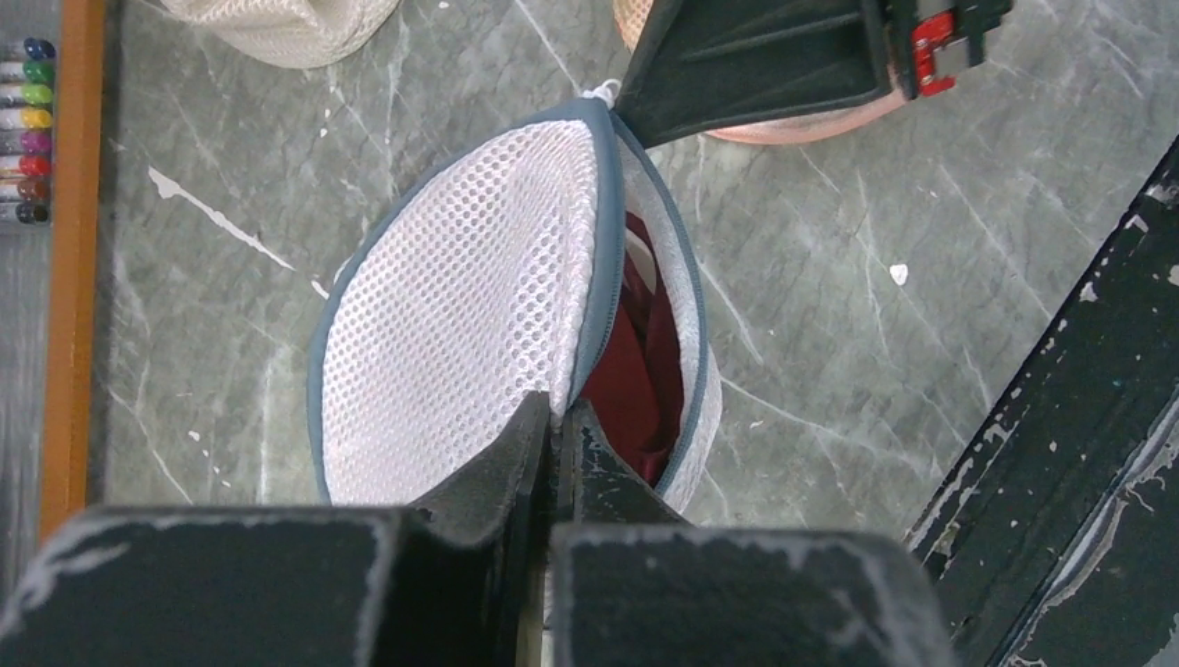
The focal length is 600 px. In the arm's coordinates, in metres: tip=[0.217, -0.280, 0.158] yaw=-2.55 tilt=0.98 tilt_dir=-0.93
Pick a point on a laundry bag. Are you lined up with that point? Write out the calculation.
Laundry bag: pixel (517, 288)
Where the gripper would land if it went straight down: (597, 401)
Offset right in the picture ≈ -0.014 m
Offset up in the picture ≈ 0.031 m
Picture right, in the arm's axes = (cos(yaw), sin(yaw)) = (cos(-2.55), sin(-2.55)) = (-0.830, -0.558)
Picture up, in the arm's axes = (-sin(yaw), cos(yaw)) = (0.558, -0.830)
Move = offset right × picture right + offset up × picture up = -0.014 × (-0.830, -0.558) + 0.031 × (0.558, -0.830) = (0.029, -0.018) m
Goal = tip + move = (0.217, -0.280) + (0.029, -0.018) = (0.246, -0.298) m
Length of the move = √(0.029² + (-0.018)²) = 0.034 m
Lined up (within 0.02 m)? 0.034 ≥ 0.02, so no
